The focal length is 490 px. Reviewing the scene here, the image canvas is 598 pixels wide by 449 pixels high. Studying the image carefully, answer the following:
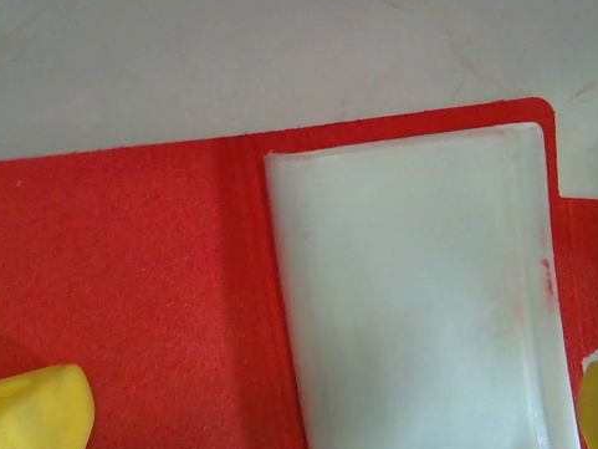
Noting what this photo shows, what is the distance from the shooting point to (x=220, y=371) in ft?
0.38

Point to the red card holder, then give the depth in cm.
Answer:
(113, 258), 10.8 cm

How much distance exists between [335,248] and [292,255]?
0.43 inches

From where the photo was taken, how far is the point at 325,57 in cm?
11.8

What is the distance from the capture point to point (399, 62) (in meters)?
0.12

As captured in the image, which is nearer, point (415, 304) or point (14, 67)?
point (14, 67)

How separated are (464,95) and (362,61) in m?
0.03

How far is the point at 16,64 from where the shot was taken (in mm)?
102

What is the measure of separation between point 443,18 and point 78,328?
116 mm

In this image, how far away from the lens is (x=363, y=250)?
12.3cm

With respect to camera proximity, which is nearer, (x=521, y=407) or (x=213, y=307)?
(x=213, y=307)

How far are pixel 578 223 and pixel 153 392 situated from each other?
0.12 metres

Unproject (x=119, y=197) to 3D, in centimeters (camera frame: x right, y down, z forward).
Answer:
(-3.9, -0.6, 10.8)

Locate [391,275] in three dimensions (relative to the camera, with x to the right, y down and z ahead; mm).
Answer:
(24, 13, 125)

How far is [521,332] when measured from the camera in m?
0.14

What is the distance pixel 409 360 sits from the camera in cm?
12.8

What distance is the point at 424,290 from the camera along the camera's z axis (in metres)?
0.13
